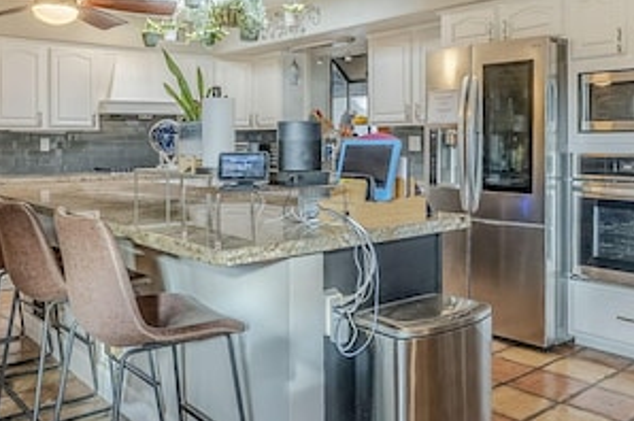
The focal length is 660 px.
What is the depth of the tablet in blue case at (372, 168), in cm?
230.9
